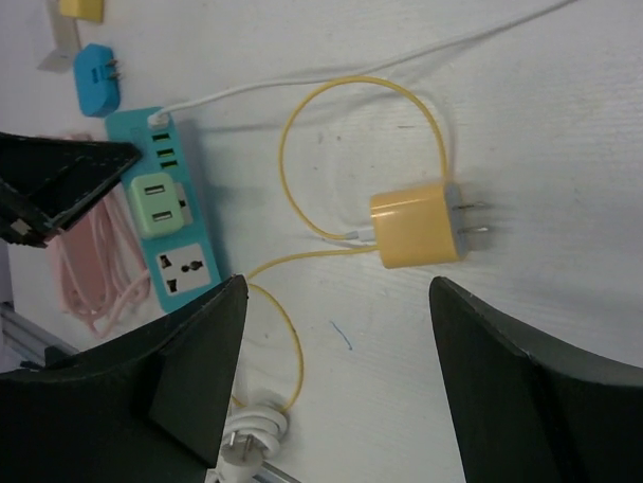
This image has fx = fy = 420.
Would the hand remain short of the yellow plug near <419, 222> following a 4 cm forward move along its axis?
yes
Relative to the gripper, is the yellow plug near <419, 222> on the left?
no
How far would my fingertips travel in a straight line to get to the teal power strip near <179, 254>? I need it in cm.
19.9 cm
